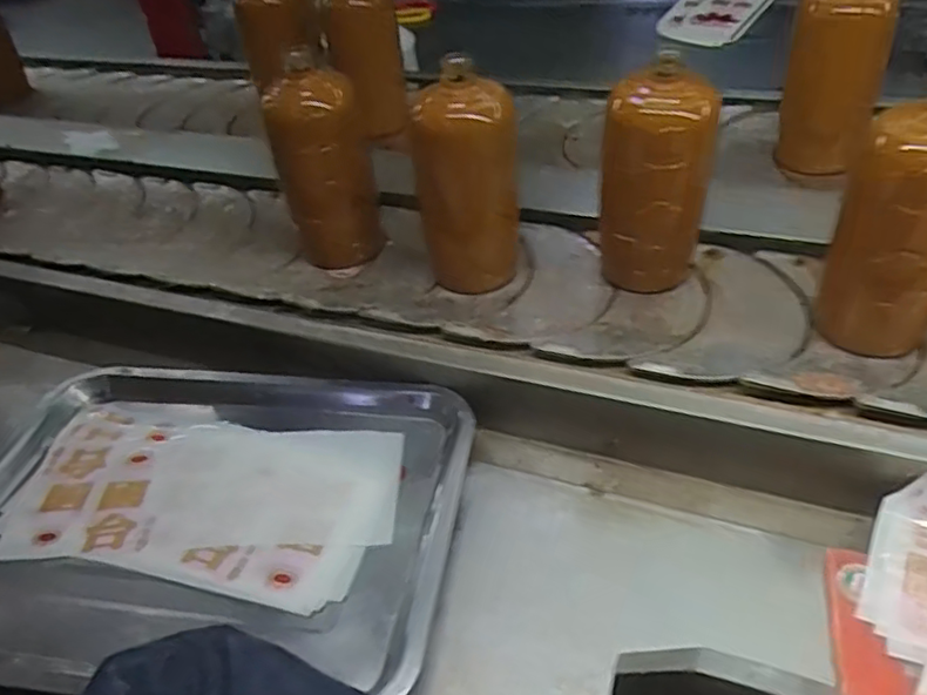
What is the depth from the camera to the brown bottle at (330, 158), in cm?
65.0
